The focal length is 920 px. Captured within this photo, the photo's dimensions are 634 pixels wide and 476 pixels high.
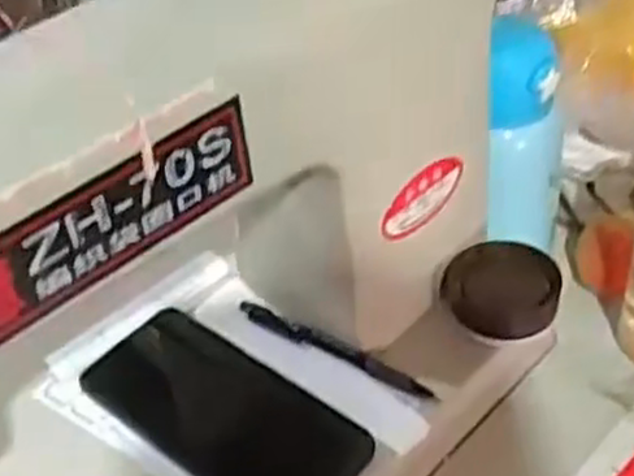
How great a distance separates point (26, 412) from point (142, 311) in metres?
0.091

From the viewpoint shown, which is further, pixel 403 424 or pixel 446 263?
pixel 446 263

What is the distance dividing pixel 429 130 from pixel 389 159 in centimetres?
3.2

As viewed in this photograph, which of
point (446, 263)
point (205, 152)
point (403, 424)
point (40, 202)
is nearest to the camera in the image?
point (40, 202)

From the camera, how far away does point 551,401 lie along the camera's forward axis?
1.899 ft

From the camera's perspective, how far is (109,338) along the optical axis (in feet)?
1.799

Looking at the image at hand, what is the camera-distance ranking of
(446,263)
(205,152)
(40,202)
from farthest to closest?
(446,263) > (205,152) > (40,202)

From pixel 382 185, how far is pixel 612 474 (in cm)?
21.9

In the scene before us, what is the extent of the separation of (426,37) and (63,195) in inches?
8.52

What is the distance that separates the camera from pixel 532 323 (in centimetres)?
53.6

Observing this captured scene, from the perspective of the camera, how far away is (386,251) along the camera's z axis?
50.6cm

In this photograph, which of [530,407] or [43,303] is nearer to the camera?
[43,303]

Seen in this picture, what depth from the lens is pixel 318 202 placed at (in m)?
0.485

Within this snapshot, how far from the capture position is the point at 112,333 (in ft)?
1.808

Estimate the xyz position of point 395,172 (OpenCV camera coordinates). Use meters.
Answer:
(0.042, -0.035, 0.492)

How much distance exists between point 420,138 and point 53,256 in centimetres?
22.4

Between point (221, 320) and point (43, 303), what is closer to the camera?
point (43, 303)

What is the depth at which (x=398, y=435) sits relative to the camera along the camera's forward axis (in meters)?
0.498

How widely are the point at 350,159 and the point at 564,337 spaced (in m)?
0.242

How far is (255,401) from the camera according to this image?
1.812ft

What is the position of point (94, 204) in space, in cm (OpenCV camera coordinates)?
(-8.6, -1.3, 35.2)

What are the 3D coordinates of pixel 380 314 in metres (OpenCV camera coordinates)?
(0.037, 0.044, 0.534)

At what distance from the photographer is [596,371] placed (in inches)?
23.27
